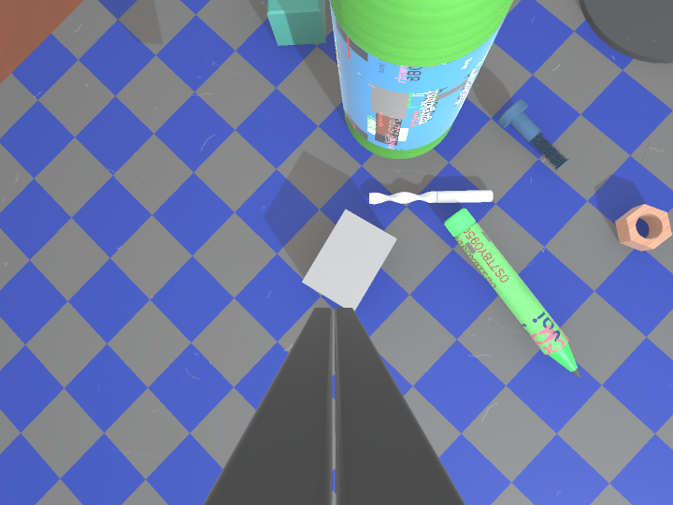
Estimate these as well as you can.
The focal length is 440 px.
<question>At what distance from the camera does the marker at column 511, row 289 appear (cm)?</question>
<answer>Somewhere near 21.3 cm.</answer>
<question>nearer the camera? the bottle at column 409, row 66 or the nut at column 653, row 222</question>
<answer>The bottle is closer.</answer>
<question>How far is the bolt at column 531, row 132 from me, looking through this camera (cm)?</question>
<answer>Around 22.2 cm.</answer>
